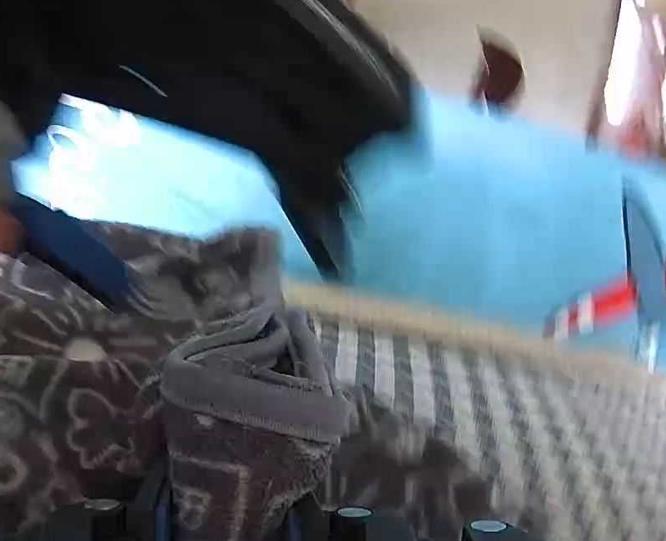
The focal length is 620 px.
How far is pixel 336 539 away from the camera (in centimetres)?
9.1

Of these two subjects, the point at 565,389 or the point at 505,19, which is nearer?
the point at 565,389

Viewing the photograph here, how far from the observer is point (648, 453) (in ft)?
1.21

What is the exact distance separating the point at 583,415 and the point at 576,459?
6.0 centimetres

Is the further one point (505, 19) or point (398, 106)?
point (505, 19)

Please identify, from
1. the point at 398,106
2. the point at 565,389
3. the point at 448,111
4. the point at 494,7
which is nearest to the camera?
the point at 398,106

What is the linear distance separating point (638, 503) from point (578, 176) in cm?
26.9

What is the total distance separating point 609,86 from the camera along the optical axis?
3.76 meters

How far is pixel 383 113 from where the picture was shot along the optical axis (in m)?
0.13

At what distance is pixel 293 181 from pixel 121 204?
13.66 inches

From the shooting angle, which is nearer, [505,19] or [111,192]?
[111,192]

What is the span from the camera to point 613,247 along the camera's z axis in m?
0.48

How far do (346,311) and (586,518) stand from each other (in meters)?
0.23

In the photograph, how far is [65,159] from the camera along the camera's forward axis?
45.3 cm

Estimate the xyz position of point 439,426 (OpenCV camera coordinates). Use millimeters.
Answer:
(63, 88, 348)

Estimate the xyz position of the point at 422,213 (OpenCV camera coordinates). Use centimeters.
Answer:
(6.9, -4.4, 47.1)

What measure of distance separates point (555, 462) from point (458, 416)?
0.07 m

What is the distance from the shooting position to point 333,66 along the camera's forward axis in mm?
122

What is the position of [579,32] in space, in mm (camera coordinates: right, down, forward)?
(1632, -1544, 3601)

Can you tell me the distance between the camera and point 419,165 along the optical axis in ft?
1.54

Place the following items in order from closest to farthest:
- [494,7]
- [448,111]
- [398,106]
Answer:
[398,106], [448,111], [494,7]

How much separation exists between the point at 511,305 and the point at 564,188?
0.347 feet

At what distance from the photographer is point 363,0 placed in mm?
3943
